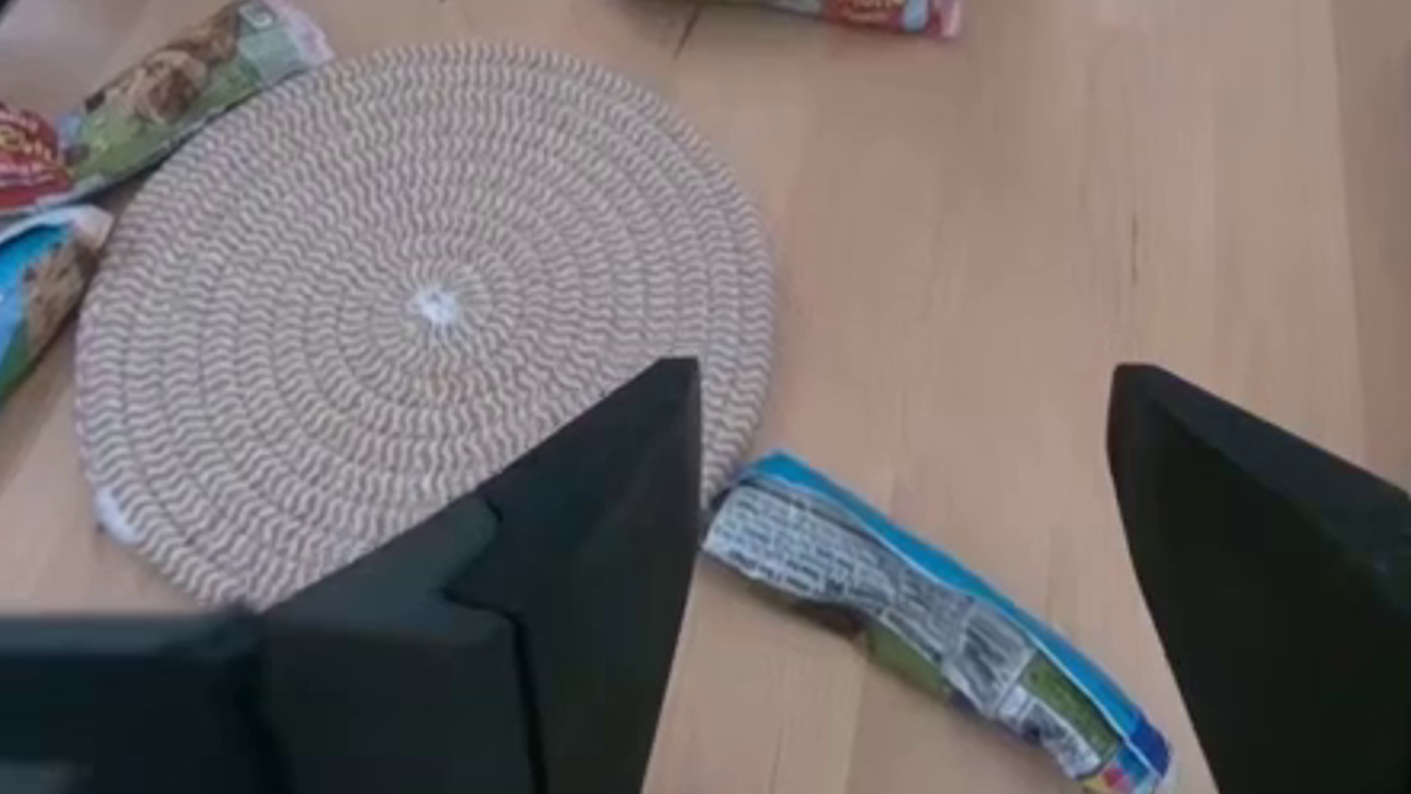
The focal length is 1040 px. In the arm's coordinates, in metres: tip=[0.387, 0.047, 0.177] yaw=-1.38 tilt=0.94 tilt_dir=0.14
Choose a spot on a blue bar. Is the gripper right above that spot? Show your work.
Blue bar: at (942, 635)
Going straight down, the gripper lands at: (793, 724)
Gap right in the picture ~ 0.036 m
Gap up in the picture ~ 0.017 m
Picture right, in the arm's axes = (cos(yaw), sin(yaw)) = (cos(-1.38), sin(-1.38)) = (0.190, -0.982)
Picture up, in the arm's axes = (-sin(yaw), cos(yaw)) = (0.982, 0.190)
Move = gap right * picture right + gap up * picture up = 0.036 * (0.190, -0.982) + 0.017 * (0.982, 0.190) = (0.024, -0.032) m
Goal = tip + move = (0.387, 0.047) + (0.024, -0.032) = (0.411, 0.015) m
Distance to move = sqrt(0.024**2 + (-0.032)**2) = 0.040 m
Lined up (within 0.02 m)? 0.040 >= 0.02, so no
